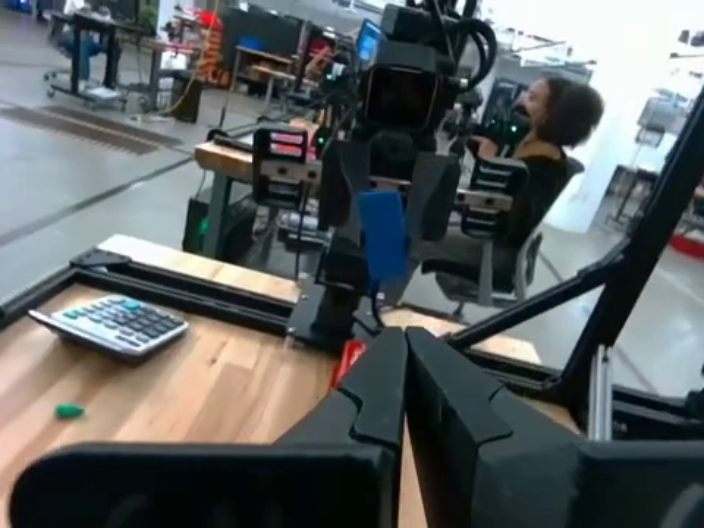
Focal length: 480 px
- please estimate depth for the spot at pixel (233,481)
- about 1.4 in
- Give the depth of the spot at pixel (74,364) relative to the camera.
- about 20.9 in
- What's the distance to the spot at pixel (585,66) from the camera position?
- about 182.0 in
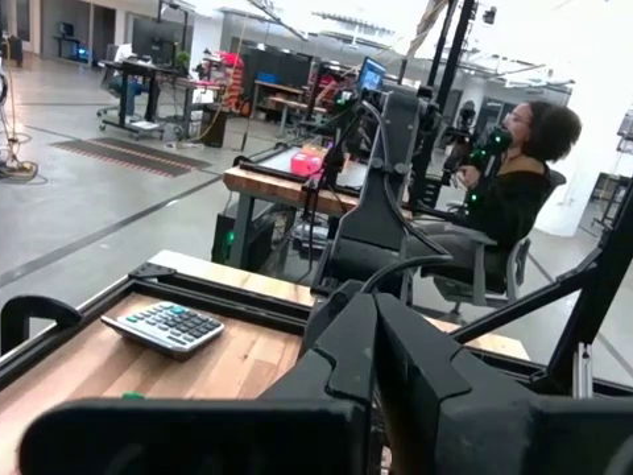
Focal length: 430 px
- please estimate depth for the spot at pixel (42,401)
- about 19.5 in
- Give the depth of the spot at pixel (212,358) relative to the camera.
- about 24.7 in
- What's the distance to the spot at pixel (123,195) from the camera position?
- about 151.6 in
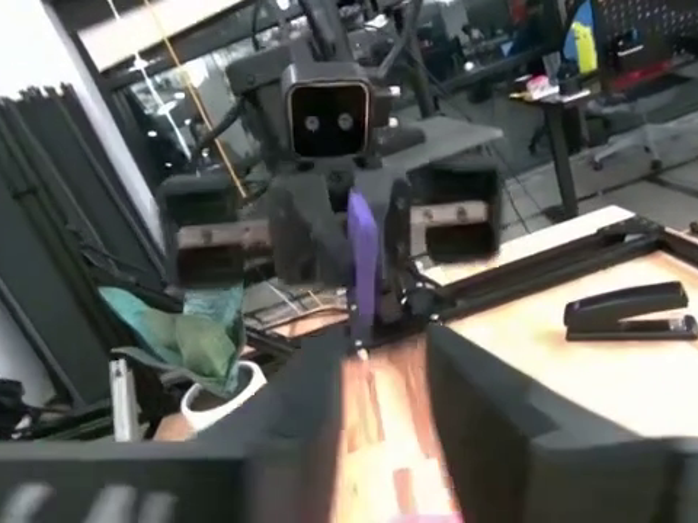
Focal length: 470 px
- please estimate depth for the spot at pixel (583,70)
- about 89.0 in
- Give the depth of the spot at pixel (192,71) relative to the camera.
- about 129.3 in
- What's the distance to the spot at pixel (694,355) from the camera position?
- about 17.2 in
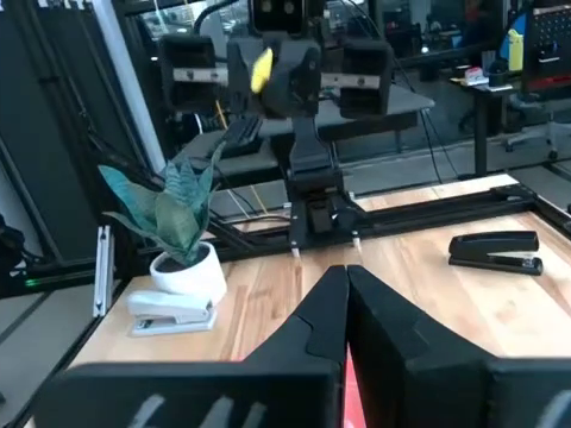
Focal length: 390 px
- please estimate depth for the spot at pixel (482,63)
- about 91.1 in
- Give the depth of the spot at pixel (111,105) relative to the camera.
- about 121.9 in
- What's the distance to the spot at pixel (101,313) from the camera position?
- about 24.6 in
